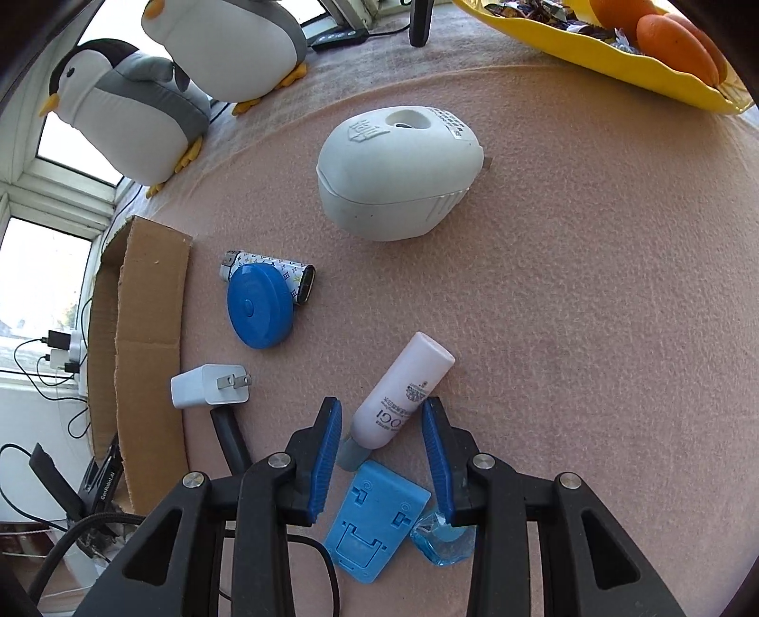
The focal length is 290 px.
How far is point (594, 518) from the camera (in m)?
0.048
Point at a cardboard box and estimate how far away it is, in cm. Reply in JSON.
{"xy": [135, 313], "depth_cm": 16.0}
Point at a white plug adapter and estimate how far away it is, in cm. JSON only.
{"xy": [209, 384], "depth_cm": 14.3}
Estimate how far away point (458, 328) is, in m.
0.125
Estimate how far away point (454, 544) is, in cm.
10.2
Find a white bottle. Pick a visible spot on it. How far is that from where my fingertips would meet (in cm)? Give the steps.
Where the fingertips would meet: at (383, 409), depth ≈ 12.9 cm
White bottle: at (420, 367), depth ≈ 11.3 cm
Ahead = object depth - fingertip depth = 11.3 - 12.9 = -1.6 cm
Right of the fingertips ≈ 1.4 cm
Down from the fingertips ≈ -2.1 cm
Straight-line distance = √(ahead² + right² + down²) = √((-1.6)² + 1.4² + (-2.1)²) = 3.0 cm
